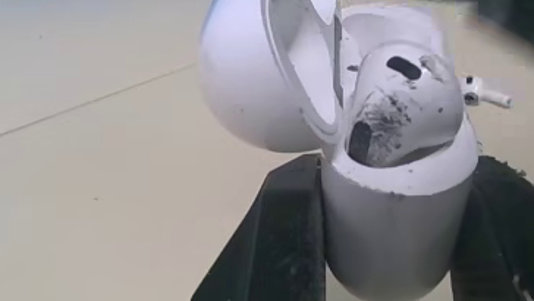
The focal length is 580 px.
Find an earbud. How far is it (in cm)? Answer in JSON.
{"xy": [407, 103], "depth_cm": 6.8}
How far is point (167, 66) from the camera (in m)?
0.334
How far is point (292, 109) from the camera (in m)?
0.068
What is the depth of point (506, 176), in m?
0.076
